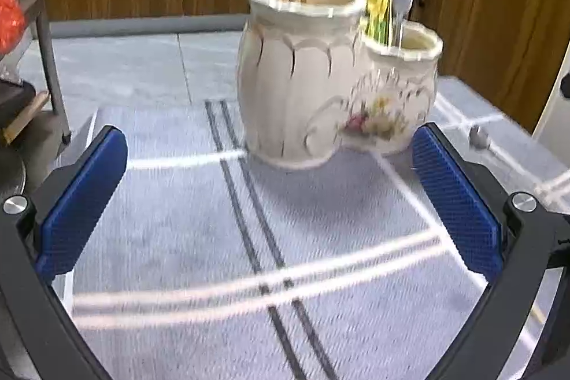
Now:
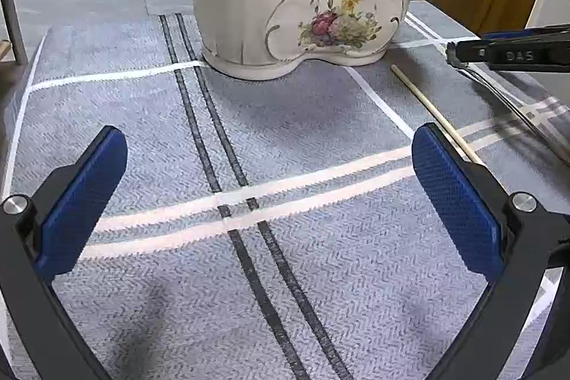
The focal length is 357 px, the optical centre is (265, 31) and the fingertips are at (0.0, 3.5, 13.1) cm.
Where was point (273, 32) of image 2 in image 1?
[311, 134]
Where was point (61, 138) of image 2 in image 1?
[118, 222]
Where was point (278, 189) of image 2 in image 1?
[311, 271]
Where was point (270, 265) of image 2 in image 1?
[300, 333]
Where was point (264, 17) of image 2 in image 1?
[303, 122]
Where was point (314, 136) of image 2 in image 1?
[343, 224]
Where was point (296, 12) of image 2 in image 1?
[333, 116]
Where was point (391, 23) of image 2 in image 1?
[417, 118]
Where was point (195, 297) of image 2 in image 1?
[237, 358]
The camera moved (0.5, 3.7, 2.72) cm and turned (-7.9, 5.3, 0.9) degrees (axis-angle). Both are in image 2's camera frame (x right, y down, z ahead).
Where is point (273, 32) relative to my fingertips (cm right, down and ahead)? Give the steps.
Same point in image 1: (311, 134)
Lens distortion: too large to triangulate
Estimated depth ~ 22.3 cm
Right of the camera = (x - centre x) * depth / focal length = (273 - 265) * 22.3 / 357 = 0.5 cm
Down from the camera = (y - centre y) * depth / focal length = (32 - 31) * 22.3 / 357 = 0.1 cm
From the fingertips = (right, down, depth) - fingertips = (0.5, 0.1, 22.3) - (0.0, 3.5, 13.1) = (0.5, -3.4, 9.2) cm
Between the fingers? no
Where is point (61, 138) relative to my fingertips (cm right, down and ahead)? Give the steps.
Same point in image 1: (118, 222)
Lens distortion: too large to triangulate
Estimated depth ~ 17.6 cm
Right of the camera ~ -11.9 cm
Down from the camera ~ 6.2 cm
From the fingertips = (right, down, depth) - fingertips = (-11.9, 6.2, 17.6) - (0.0, 3.5, 13.1) = (-11.9, 2.7, 4.5) cm
Between the fingers? no
